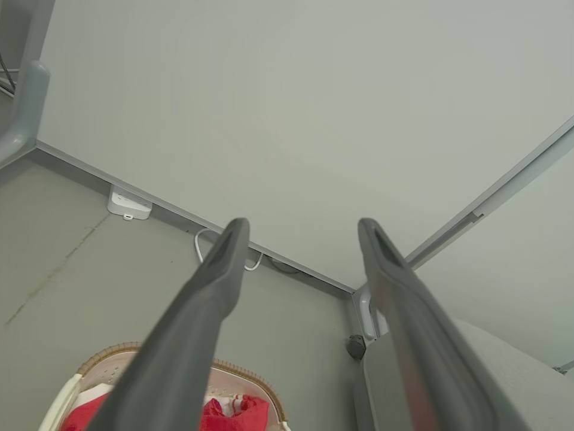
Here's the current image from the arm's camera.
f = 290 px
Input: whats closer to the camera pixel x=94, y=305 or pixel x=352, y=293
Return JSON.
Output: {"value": "pixel x=94, y=305"}
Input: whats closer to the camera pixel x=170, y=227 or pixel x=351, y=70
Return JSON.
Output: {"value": "pixel x=351, y=70"}
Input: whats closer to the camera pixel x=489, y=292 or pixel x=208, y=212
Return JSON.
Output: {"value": "pixel x=208, y=212"}
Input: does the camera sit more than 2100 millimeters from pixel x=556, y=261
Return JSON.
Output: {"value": false}
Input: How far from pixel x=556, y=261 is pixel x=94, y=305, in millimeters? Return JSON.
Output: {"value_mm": 1255}
